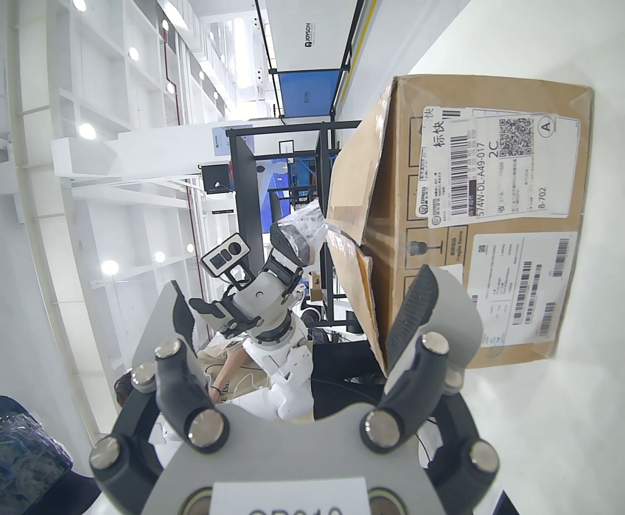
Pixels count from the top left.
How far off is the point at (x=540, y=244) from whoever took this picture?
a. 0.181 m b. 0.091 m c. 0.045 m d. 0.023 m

a

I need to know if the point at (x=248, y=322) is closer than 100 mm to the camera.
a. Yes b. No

b

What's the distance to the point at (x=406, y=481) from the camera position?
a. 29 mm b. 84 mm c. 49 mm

c

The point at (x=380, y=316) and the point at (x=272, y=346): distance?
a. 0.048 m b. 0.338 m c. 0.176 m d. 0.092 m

c

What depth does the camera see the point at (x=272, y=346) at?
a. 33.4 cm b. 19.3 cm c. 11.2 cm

a

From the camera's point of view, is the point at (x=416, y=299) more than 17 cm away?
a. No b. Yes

a

